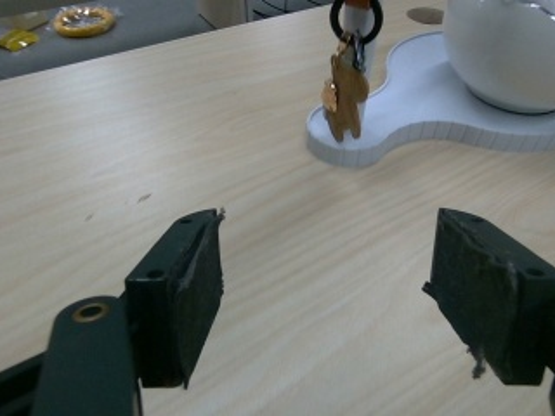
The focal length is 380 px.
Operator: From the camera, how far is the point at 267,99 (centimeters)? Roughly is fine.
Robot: Around 31 centimeters.
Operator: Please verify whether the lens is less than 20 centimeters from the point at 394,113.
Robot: No.
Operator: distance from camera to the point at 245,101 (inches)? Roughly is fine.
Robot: Maybe 12 inches.
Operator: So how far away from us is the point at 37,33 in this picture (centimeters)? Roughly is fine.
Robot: The camera is 187 centimeters from the point at 37,33.
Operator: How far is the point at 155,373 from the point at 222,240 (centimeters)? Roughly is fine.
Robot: Around 14 centimeters.
